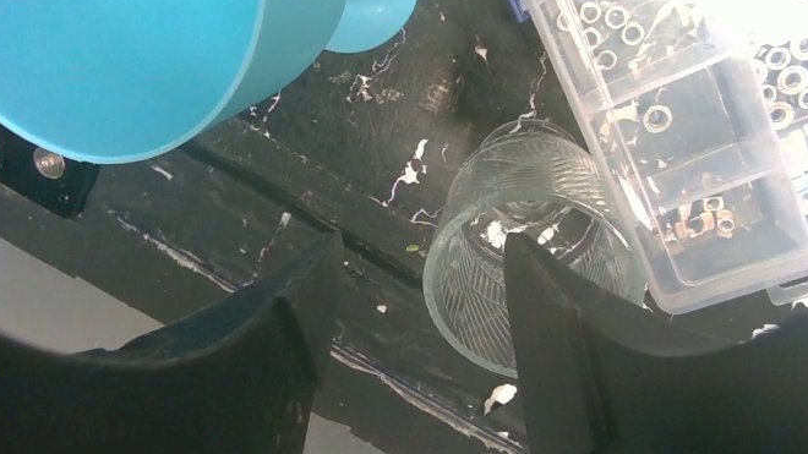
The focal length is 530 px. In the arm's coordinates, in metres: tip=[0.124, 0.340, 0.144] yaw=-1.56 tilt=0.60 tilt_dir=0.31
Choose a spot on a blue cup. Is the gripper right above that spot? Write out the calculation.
Blue cup: at (119, 0)
Spot straight below the gripper: (437, 213)
Offset right in the image ≈ -0.085 m
Offset up in the image ≈ 0.066 m
Image right, in the arm's axes = (cos(yaw), sin(yaw)) = (cos(-1.56), sin(-1.56)) = (0.011, -1.000)
Image up, in the arm's axes = (-sin(yaw), cos(yaw)) = (1.000, 0.011)
Move = offset right × image right + offset up × image up = -0.085 × (0.011, -1.000) + 0.066 × (1.000, 0.011) = (0.065, 0.086) m
New position = tip + move = (0.124, 0.340) + (0.065, 0.086) = (0.189, 0.426) m
Length of the move = √(0.065² + 0.086²) = 0.108 m
Lined up (within 0.02 m)? 0.108 ≥ 0.02, so no
